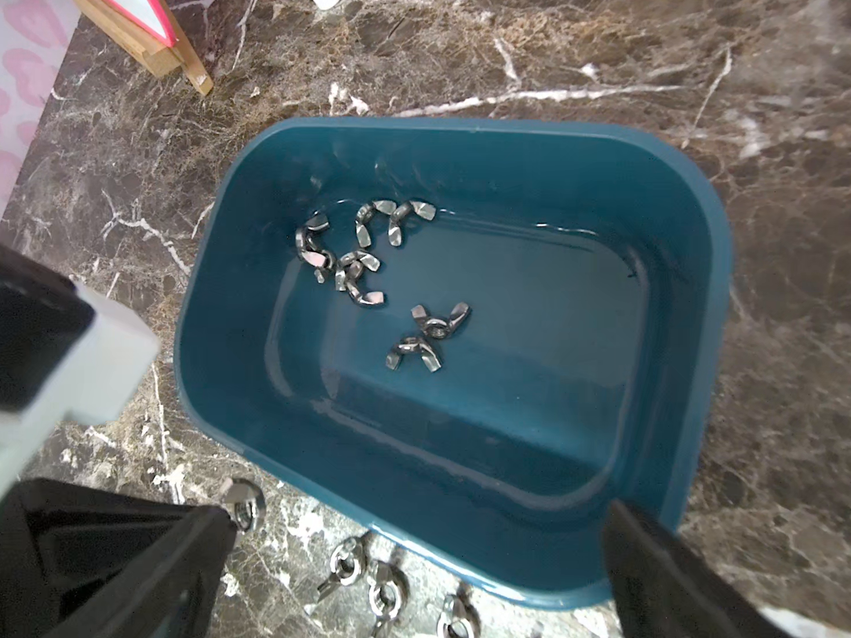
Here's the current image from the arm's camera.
how much further forward from the gripper tips to the wooden easel at <158, 57>
A. 179 mm
B. 299 mm
B.
What horizontal-and-vertical displacement aligns the gripper with the wooden easel at <158, 57>?
A. 203 mm to the left, 115 mm down
B. 203 mm to the right, 115 mm down
C. 203 mm to the left, 115 mm up
D. 203 mm to the right, 115 mm up
C.
